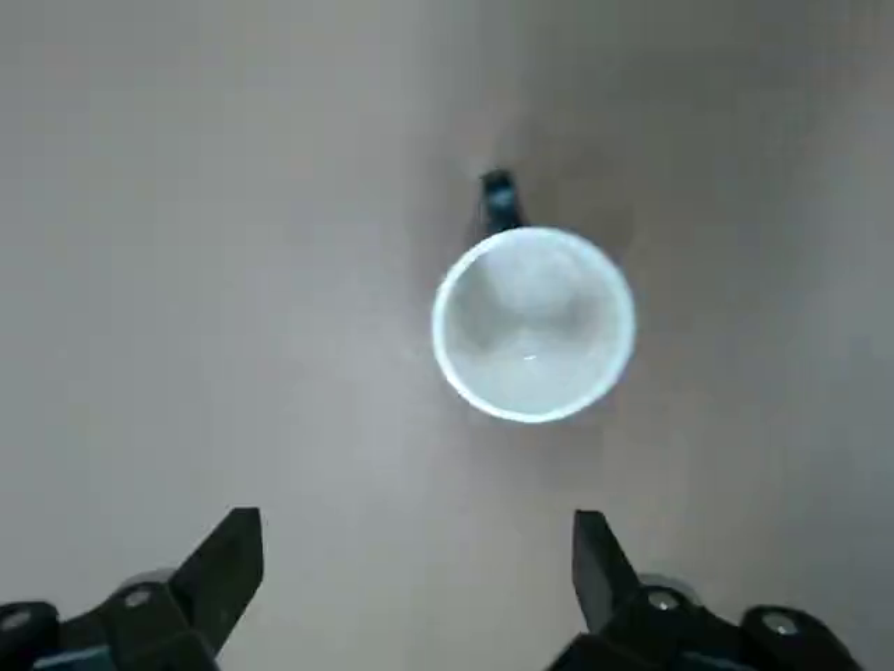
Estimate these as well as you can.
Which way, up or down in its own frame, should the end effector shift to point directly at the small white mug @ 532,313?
up
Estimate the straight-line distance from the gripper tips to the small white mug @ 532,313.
approx. 206 millimeters
